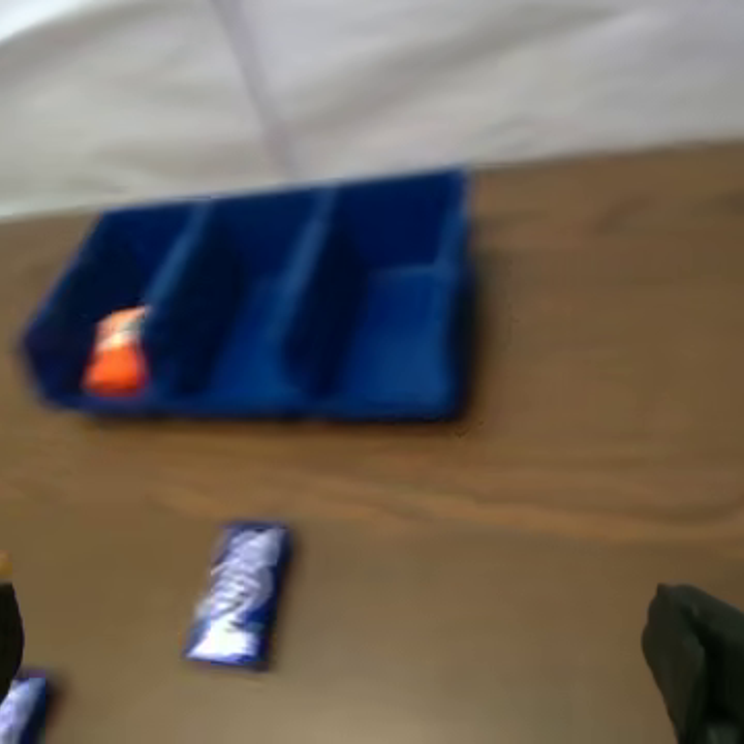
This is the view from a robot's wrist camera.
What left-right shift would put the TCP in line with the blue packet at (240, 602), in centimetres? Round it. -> left: 5
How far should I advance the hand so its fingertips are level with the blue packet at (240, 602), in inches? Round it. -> 7
